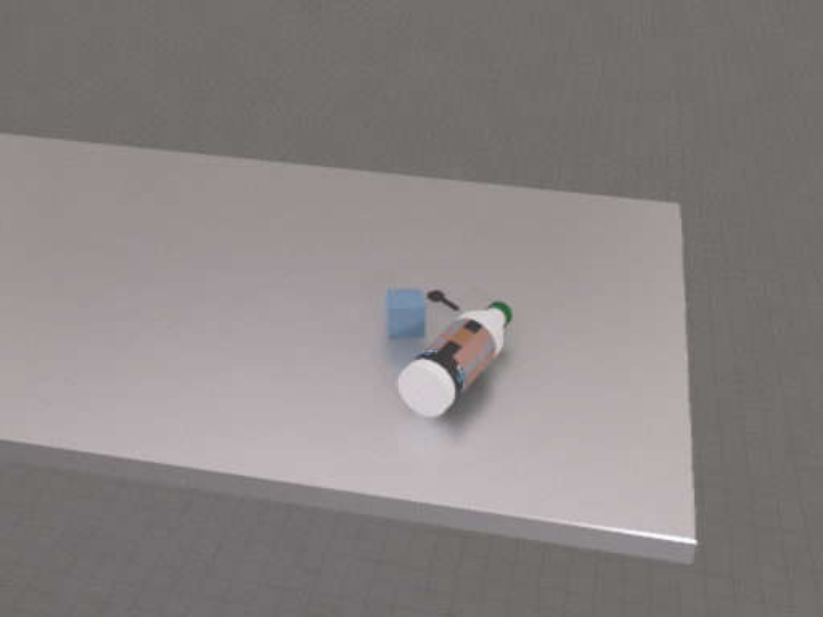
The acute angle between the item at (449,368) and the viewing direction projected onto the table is 29°.
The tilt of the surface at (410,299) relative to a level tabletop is 2°.
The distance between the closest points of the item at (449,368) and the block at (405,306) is 40 mm.
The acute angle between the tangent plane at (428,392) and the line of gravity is 0°.
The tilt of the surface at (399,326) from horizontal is 90°.
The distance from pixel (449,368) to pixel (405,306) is 146 mm.
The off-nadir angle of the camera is 58°.
